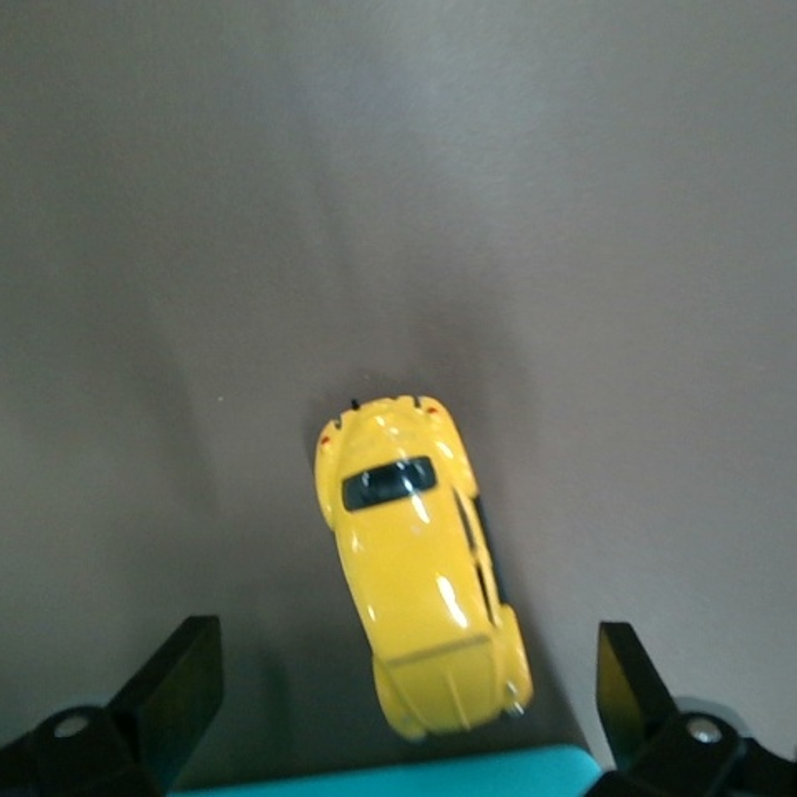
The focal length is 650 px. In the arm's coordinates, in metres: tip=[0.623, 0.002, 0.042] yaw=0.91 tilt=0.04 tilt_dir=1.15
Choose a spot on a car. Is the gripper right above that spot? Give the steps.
Car: pixel (417, 568)
Going straight down, the gripper lands at: (415, 618)
Error right in the picture ≈ 0.000 m
Error up in the picture ≈ 0.013 m
Picture right, in the arm's axes = (cos(yaw), sin(yaw)) = (cos(0.91), sin(0.91)) = (0.614, 0.790)
Picture up, in the arm's axes = (-sin(yaw), cos(yaw)) = (-0.790, 0.614)
Move = error right × picture right + error up × picture up = 0.000 × (0.614, 0.790) + 0.013 × (-0.790, 0.614) = (-0.010, 0.008) m
Target = tip + move = (0.623, 0.002) + (-0.010, 0.008) = (0.613, 0.010) m
Distance to move = √((-0.010)² + 0.008²) = 0.013 m
Lined up (within 0.02 m)? 0.013 < 0.02, so yes
